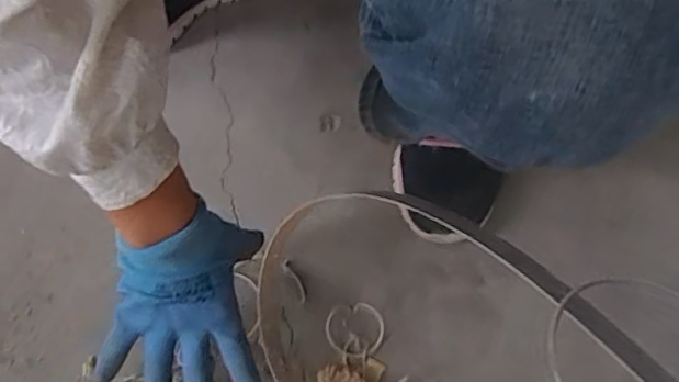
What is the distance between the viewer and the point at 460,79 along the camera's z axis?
272 millimetres

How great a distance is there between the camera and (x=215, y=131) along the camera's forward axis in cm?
64.9

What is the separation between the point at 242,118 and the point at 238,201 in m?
0.097

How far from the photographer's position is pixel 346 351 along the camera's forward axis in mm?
567

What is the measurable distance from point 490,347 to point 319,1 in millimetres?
430

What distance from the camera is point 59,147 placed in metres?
0.344

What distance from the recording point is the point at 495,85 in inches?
10.20

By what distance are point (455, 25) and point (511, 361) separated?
38.3 cm

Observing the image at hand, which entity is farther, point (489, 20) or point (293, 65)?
point (293, 65)

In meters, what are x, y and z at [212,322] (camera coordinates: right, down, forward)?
(-0.099, 0.099, 0.492)

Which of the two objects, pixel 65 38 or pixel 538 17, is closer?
pixel 538 17

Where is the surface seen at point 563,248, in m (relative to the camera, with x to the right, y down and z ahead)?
(0.224, 0.057, 0.683)

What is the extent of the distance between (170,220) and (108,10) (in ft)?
0.531

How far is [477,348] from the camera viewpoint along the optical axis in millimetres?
580

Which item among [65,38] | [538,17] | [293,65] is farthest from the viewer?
[293,65]

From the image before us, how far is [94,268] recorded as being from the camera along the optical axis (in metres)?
0.575

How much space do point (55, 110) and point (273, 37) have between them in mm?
408

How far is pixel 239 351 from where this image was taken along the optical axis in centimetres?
50.5

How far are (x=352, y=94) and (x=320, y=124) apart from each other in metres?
0.052

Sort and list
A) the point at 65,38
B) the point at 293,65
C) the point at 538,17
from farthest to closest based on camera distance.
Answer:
1. the point at 293,65
2. the point at 65,38
3. the point at 538,17

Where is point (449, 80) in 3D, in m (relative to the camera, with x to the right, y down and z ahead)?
(0.046, -0.048, 0.279)

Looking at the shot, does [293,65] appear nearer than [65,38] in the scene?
No

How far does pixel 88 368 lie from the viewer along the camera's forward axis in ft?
1.754
